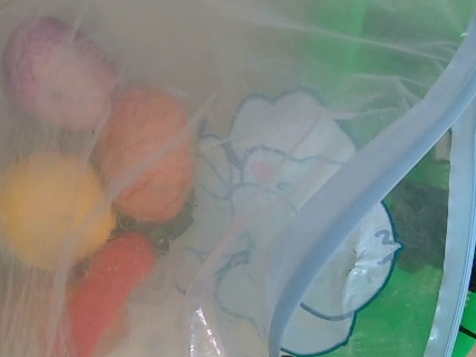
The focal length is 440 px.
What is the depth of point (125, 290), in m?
0.300
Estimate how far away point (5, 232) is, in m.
0.284
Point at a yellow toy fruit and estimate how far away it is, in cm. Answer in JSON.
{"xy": [48, 208], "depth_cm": 28.9}
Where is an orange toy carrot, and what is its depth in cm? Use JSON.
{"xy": [98, 302], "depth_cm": 29.4}
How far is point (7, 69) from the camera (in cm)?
27.3
